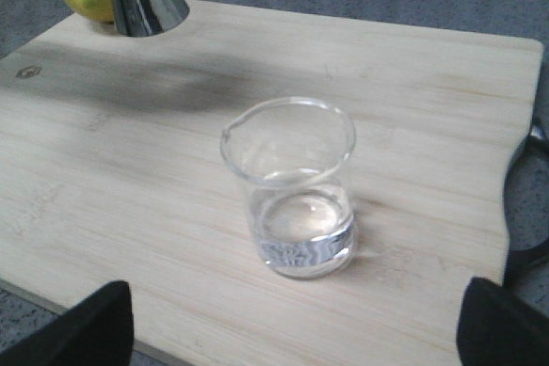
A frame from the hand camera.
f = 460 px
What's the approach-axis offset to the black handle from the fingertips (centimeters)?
7.4 centimeters

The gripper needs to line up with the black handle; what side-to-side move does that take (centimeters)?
9.3 centimeters to the right

